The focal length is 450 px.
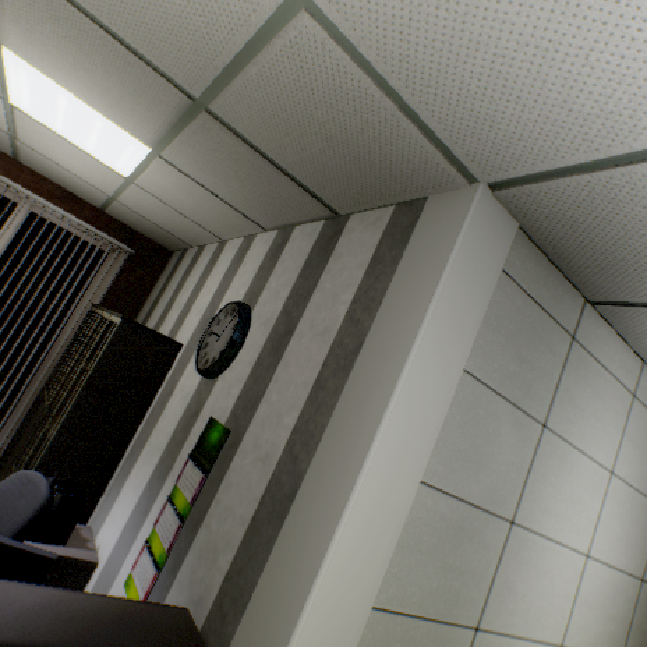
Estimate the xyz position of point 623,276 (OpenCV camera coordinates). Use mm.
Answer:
(1345, -213, 2004)

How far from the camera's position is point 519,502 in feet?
7.16

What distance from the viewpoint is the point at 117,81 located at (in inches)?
91.3

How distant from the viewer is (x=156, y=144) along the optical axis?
113 inches

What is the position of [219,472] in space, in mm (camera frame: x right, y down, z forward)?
(-552, 783, 2397)

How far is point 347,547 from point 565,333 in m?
1.54

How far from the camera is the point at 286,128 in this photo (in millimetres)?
2056

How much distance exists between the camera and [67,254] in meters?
5.53

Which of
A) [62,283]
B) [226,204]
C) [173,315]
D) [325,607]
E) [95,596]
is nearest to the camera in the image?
[325,607]

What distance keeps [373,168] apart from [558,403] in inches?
59.5

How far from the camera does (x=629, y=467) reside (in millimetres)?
2793

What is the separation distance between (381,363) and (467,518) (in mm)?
817

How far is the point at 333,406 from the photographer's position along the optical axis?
6.34ft

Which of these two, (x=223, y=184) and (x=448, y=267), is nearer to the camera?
(x=448, y=267)

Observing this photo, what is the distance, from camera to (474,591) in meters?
2.04

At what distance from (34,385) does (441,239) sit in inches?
216

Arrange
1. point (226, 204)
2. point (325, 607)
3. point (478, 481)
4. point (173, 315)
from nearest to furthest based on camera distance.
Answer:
1. point (325, 607)
2. point (478, 481)
3. point (226, 204)
4. point (173, 315)

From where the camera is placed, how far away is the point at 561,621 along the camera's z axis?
2.47 metres

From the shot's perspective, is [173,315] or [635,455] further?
[173,315]

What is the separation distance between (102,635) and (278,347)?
144 cm

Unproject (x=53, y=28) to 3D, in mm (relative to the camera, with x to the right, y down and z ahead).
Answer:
(-1314, -1440, 2106)

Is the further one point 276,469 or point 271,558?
point 276,469

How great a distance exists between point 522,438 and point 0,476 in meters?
4.67
